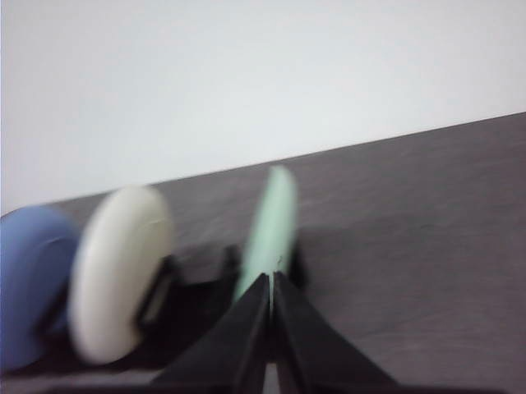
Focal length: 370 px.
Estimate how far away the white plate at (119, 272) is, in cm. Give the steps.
Physical size ≈ 19.0 cm
Opposite edges: (86, 359), (146, 187)
Apparent size = √((146 - 86)² + (359 - 187)²) = 182 px
Depth = focal length · physical size / apparent size = 370 · 19.0 / 182 = 38.6 cm
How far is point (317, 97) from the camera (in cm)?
71.6
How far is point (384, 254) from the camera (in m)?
0.469
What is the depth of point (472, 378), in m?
0.316
